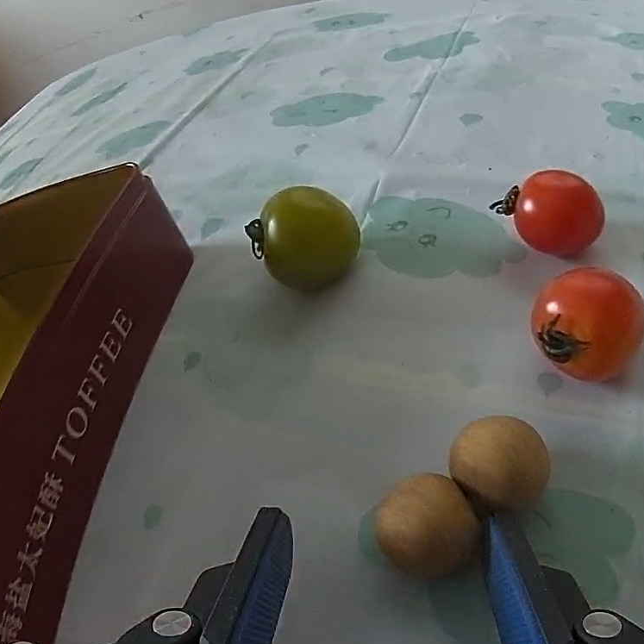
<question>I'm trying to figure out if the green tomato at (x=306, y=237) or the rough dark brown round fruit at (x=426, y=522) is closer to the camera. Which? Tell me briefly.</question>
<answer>The rough dark brown round fruit is closest.</answer>
